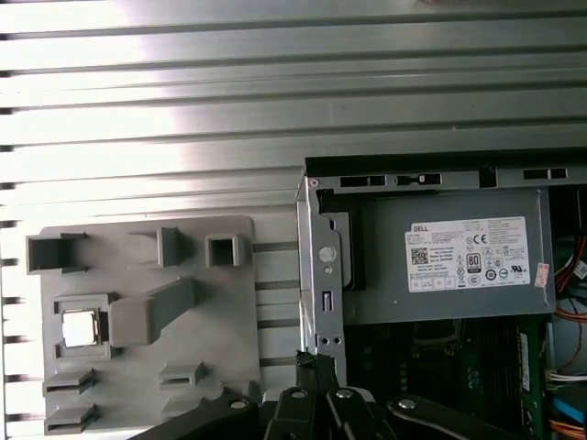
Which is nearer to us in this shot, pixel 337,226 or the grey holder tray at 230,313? The nearer one is pixel 337,226.
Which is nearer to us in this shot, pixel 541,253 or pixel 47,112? The nearer one is pixel 541,253.
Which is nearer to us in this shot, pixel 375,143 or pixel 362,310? The nearer one is pixel 362,310.
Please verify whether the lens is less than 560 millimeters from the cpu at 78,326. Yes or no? yes
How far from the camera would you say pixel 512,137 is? It's about 389 millimeters away.
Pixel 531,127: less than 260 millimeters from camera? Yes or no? no
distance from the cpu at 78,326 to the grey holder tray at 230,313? It comes to 149 millimeters.
